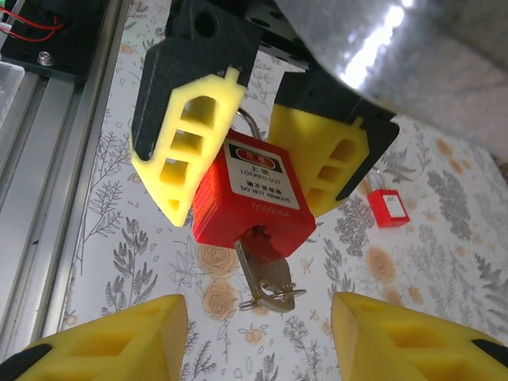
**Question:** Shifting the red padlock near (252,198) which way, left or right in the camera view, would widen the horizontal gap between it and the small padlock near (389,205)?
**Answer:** left

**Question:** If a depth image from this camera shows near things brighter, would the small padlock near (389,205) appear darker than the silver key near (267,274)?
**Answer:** yes

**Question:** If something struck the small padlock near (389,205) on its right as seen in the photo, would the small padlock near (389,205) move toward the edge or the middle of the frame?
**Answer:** the middle

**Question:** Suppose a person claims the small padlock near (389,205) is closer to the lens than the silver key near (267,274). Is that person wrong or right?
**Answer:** wrong

